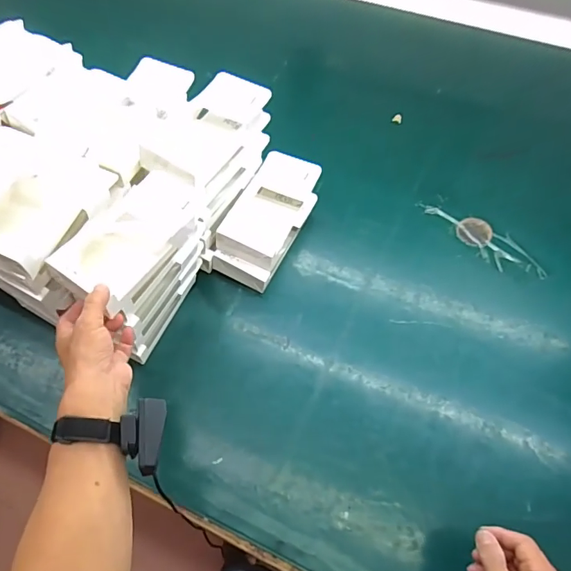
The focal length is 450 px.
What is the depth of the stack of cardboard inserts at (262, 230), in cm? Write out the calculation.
Edge pixels: (299, 159), (229, 278)
Physical span ~ 22.8 cm
Span in the image = sqrt((299 - 229)**2 + (278 - 159)**2) = 138 px
Depth = focal length * physical span / span in the image = 450 * 22.8 / 138 = 74.3 cm
